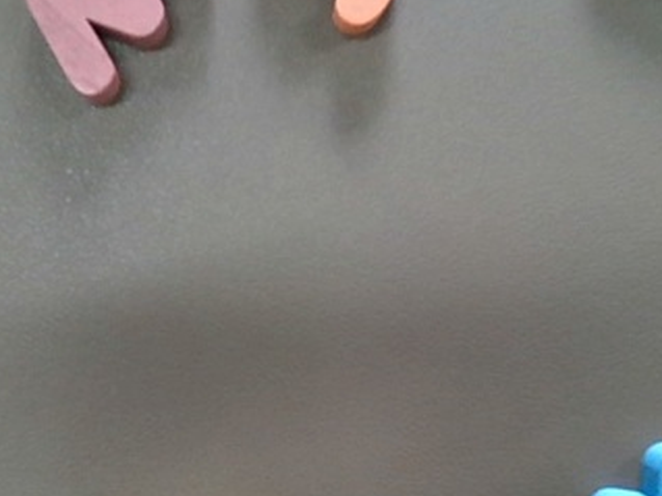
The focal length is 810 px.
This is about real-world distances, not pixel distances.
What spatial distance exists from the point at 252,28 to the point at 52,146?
43mm

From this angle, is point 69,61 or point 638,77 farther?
point 638,77

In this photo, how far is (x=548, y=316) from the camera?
15.7 centimetres

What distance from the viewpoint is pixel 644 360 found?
0.159 metres

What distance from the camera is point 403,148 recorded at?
154mm

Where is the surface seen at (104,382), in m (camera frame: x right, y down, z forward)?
(-0.042, 0.025, 0.147)

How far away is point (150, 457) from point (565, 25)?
0.371ft

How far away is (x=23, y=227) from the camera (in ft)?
0.477

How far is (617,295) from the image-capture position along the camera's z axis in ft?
0.521

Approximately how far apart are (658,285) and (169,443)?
0.098 m

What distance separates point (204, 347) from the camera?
149mm

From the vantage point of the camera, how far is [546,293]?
15.7cm

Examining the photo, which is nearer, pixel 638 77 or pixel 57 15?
pixel 57 15

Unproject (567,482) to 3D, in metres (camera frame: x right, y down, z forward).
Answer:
(0.045, 0.045, 0.157)

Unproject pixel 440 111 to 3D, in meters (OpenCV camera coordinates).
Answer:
(0.020, -0.026, 0.155)

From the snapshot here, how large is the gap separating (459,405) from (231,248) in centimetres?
5.3

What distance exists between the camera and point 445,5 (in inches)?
6.13

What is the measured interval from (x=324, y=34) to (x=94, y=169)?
5.0 cm

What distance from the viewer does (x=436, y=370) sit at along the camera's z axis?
15.4 centimetres
